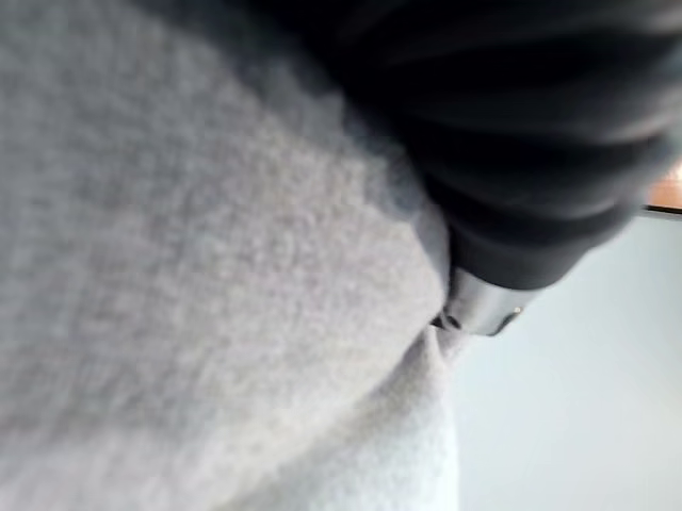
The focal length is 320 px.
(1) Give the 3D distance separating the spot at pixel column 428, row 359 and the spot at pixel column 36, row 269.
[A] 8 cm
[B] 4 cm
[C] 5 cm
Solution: A
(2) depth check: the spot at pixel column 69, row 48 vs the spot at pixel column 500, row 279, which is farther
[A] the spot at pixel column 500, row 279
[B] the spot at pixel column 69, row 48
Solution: A
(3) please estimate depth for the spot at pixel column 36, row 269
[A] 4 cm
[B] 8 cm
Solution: A
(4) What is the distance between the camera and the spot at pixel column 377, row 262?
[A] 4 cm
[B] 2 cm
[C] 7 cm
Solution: C
